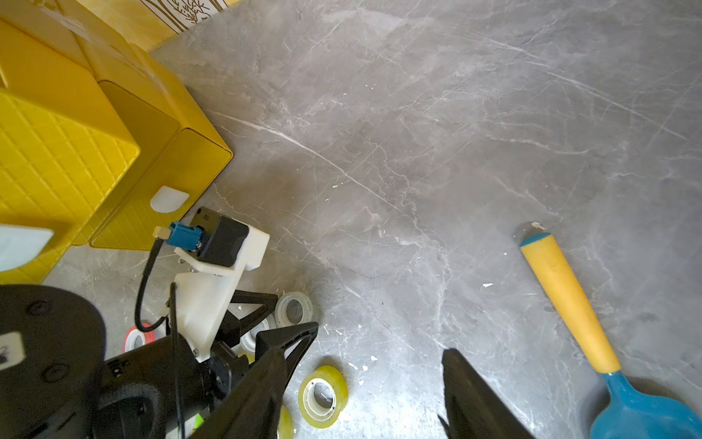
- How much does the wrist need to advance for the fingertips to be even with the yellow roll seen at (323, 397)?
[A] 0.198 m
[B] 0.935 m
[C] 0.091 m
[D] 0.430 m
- [C]
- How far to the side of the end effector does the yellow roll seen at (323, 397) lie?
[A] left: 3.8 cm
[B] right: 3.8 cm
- [A]
